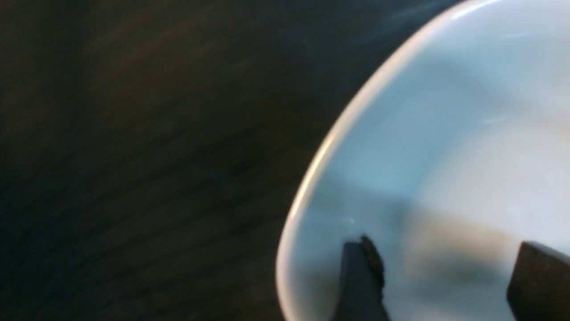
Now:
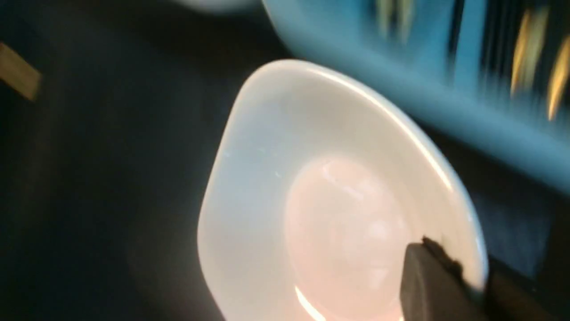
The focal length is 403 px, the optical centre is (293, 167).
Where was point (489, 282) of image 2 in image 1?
on the gripper
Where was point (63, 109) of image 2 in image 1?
out of view
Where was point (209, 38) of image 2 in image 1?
out of view
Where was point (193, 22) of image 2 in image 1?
out of view
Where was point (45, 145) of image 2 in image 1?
out of view
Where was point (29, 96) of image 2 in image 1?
out of view
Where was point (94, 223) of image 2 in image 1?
[39, 168]
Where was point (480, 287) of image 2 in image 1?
on the gripper
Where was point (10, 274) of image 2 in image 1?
out of view
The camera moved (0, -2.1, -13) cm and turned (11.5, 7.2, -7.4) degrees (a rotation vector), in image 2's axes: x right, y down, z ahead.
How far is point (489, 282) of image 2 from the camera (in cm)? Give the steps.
Same point in image 1: it moves with the camera, so can't triangulate
Estimated depth ≈ 8.7 cm
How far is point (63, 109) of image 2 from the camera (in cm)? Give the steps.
Same point in image 1: out of view, so can't triangulate
Estimated depth ≈ 31.5 cm
